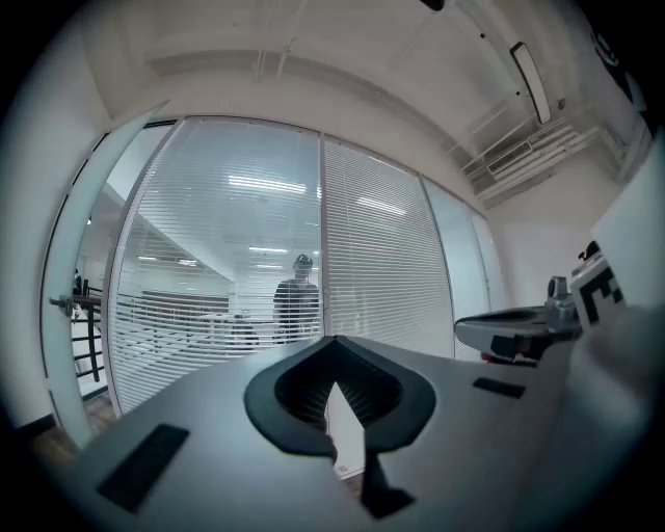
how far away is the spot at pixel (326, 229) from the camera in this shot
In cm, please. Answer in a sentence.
The estimated depth of the spot at pixel (326, 229) from the camera is 81.4 cm.
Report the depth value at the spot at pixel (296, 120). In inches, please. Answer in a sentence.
From the viewpoint of this photo, the spot at pixel (296, 120) is 37.1 in away.
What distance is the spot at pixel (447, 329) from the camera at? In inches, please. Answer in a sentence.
Along the camera's viewing axis, the spot at pixel (447, 329) is 39.9 in out.
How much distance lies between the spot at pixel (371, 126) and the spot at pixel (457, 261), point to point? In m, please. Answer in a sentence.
The spot at pixel (371, 126) and the spot at pixel (457, 261) sit about 1.626 m from each other.
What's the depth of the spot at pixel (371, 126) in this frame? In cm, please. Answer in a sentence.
The camera sees the spot at pixel (371, 126) at a depth of 131.2 cm.
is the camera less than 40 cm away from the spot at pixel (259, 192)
No.
